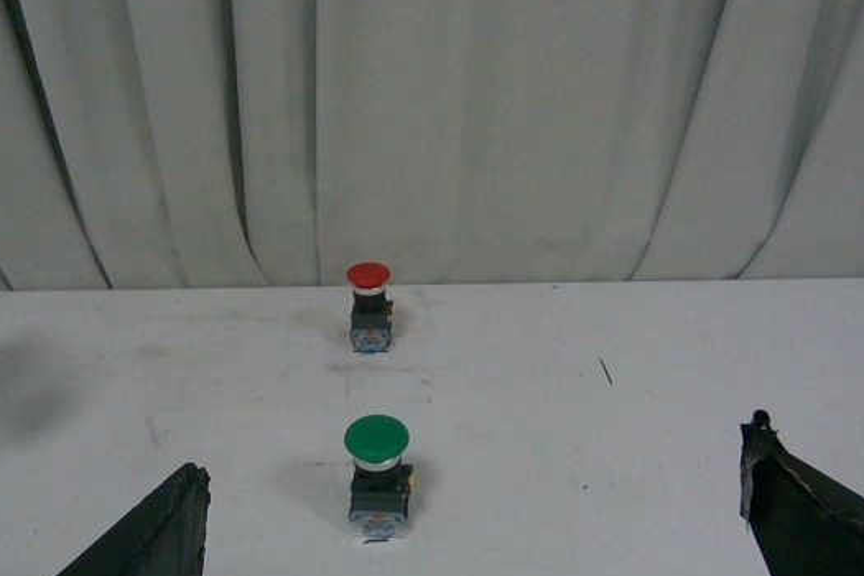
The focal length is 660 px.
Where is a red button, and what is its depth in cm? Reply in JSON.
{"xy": [367, 274], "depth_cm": 56.5}
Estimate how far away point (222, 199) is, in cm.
62.4
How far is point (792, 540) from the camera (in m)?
0.089
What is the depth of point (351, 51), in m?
0.547
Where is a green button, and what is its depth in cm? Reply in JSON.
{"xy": [379, 438], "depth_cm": 38.3}
